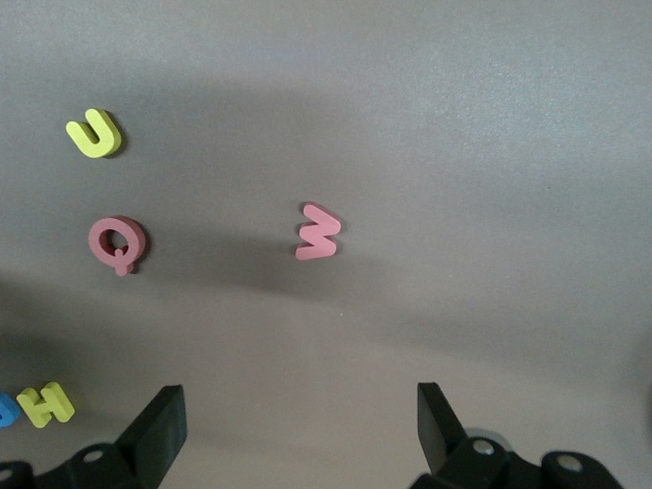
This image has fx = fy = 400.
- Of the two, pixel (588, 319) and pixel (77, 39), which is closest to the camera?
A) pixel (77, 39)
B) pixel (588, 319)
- A) pixel (77, 39)
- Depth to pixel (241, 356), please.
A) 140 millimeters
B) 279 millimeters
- B) 279 millimeters
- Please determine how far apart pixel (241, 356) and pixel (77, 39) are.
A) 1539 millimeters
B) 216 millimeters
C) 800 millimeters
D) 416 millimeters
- B) 216 millimeters
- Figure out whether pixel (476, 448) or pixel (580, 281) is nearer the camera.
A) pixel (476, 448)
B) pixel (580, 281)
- A) pixel (476, 448)
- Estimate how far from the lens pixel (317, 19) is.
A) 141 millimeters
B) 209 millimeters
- B) 209 millimeters
